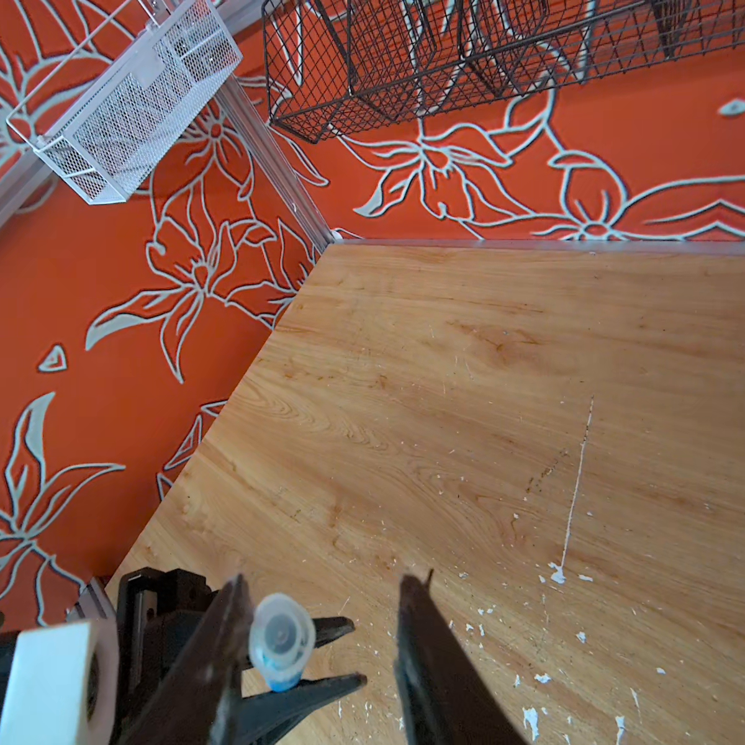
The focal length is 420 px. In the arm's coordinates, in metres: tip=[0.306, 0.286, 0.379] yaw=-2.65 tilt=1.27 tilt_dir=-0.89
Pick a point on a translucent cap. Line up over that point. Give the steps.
Translucent cap: pixel (282, 624)
Going straight down, the gripper lands at: (567, 719)
Gap right in the image ≈ -0.014 m
Gap up in the image ≈ -0.001 m
Image right, in the arm's axes = (cos(yaw), sin(yaw)) = (cos(-2.65), sin(-2.65)) = (-0.882, -0.472)
Image up, in the arm's axes = (-sin(yaw), cos(yaw)) = (0.472, -0.882)
Move = gap right * image right + gap up * image up = -0.014 * (-0.882, -0.472) + (-0.001) * (0.472, -0.882) = (0.012, 0.007) m
Goal = tip + move = (0.306, 0.286) + (0.012, 0.007) = (0.318, 0.293) m
Length of the move = sqrt(0.012^2 + 0.007^2) = 0.014 m
Lined up to begin with (within 0.02 m)? 0.014 < 0.02, so yes
